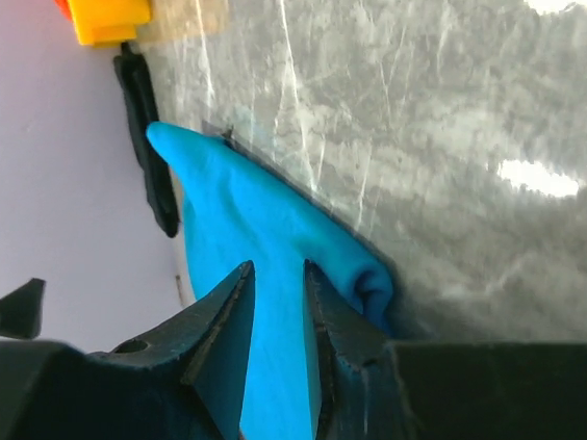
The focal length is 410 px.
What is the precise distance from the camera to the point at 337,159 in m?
0.121

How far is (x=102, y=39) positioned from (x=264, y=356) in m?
0.332

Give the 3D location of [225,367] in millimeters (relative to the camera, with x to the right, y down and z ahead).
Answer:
(-16, 35, 95)

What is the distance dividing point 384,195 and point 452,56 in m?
0.039

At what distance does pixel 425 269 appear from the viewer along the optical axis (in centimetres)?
9.7

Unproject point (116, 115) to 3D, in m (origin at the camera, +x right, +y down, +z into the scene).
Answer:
(-0.303, -0.177, 0.693)

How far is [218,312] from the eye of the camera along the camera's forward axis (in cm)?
9.6

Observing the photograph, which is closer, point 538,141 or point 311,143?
point 538,141

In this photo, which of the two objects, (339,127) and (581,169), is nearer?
(581,169)

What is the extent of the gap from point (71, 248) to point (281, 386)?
2.264 feet

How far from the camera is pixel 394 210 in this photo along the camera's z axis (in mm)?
102

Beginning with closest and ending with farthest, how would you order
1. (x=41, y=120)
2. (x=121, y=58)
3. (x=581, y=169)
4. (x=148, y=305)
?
(x=581, y=169), (x=121, y=58), (x=41, y=120), (x=148, y=305)

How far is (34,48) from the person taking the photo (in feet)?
2.005

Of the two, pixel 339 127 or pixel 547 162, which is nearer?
pixel 547 162

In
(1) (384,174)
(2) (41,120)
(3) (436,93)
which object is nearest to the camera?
(3) (436,93)

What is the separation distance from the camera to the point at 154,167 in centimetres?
50.8

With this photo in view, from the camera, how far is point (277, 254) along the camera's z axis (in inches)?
6.30

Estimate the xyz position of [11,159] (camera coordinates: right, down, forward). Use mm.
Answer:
(-455, -98, 653)

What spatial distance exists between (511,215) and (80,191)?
2.517 feet

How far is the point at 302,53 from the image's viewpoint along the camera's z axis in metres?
0.125

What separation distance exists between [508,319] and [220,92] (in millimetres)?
182

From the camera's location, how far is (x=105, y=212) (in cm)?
74.8

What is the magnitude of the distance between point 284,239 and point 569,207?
100 millimetres
